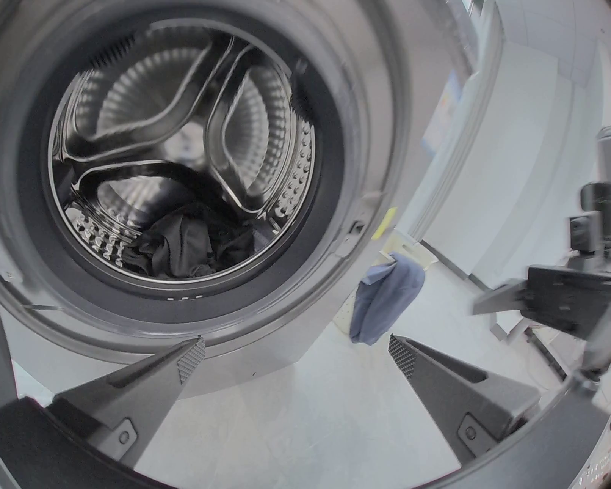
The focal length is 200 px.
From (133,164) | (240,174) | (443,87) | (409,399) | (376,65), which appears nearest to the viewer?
(376,65)

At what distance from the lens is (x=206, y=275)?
0.275m

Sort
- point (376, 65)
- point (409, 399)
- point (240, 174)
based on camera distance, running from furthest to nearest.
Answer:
point (409, 399) > point (240, 174) > point (376, 65)

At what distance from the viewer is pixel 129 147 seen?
251 mm

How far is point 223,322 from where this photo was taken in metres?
0.232

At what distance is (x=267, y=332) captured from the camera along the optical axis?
30.3 cm

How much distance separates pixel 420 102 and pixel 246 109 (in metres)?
0.318

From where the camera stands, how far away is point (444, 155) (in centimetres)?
137.4

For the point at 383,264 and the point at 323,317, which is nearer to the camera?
the point at 323,317

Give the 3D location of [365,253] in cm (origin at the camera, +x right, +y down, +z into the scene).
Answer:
(9.5, 1.4, 30.7)

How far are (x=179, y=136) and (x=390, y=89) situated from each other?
1.137 ft

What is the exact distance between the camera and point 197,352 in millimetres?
83

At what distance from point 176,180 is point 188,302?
25.6 cm

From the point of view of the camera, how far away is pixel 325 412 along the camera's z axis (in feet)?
1.418

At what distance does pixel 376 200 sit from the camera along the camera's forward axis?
0.803 feet

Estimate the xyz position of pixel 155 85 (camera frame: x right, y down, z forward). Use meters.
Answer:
(-0.248, -0.268, 0.215)

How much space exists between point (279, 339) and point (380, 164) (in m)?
0.327

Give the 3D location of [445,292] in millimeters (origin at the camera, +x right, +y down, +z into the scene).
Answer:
(1164, 398, 1426)

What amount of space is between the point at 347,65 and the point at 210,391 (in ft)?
1.991

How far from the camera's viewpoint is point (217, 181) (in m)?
0.388

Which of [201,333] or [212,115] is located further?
[212,115]

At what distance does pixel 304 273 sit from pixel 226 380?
0.326 meters

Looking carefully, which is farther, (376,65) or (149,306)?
(149,306)
